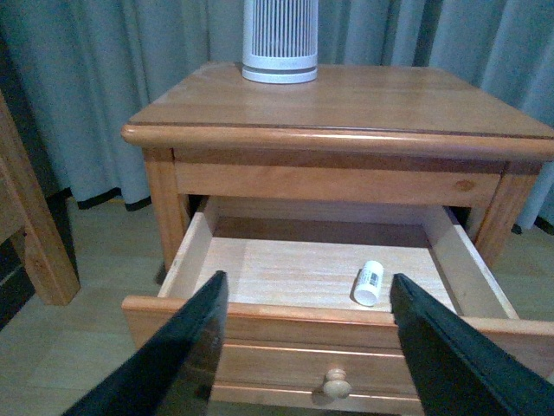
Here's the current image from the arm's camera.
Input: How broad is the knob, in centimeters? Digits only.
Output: 2.2
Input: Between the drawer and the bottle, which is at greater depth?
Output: bottle
